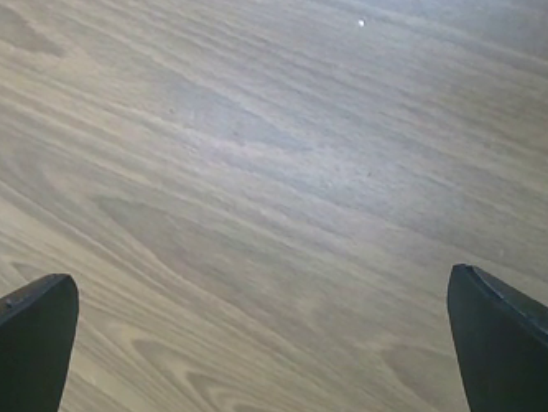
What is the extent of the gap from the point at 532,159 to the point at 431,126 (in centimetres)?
3.6

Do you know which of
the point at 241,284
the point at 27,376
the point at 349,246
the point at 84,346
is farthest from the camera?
the point at 84,346

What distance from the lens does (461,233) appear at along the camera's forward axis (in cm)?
23.7

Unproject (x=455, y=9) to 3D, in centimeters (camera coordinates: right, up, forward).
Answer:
(6.1, 6.7, 21.8)

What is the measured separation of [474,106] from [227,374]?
17.1cm

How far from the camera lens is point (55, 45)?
31.3cm

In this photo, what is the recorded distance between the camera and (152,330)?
0.33 meters

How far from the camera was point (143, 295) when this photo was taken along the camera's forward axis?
32.6 centimetres

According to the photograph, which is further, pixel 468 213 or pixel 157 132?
pixel 157 132

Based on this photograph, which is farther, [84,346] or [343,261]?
[84,346]

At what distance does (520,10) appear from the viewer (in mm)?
209

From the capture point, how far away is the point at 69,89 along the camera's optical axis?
31.5 centimetres

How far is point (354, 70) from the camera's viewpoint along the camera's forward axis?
242 millimetres

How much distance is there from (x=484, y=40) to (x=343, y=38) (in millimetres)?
52

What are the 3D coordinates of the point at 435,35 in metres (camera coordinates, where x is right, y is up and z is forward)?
(0.056, 0.059, 0.224)

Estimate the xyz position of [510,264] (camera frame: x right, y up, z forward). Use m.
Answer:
(0.085, -0.021, 0.231)

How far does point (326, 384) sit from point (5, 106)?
0.22m

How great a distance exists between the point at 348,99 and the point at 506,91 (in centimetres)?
5.8

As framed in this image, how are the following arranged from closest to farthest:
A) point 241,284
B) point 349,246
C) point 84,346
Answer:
point 349,246
point 241,284
point 84,346

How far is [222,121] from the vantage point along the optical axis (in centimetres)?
27.6

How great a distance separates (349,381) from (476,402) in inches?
5.97

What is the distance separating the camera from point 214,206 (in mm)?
290

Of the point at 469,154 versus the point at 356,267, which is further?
the point at 356,267
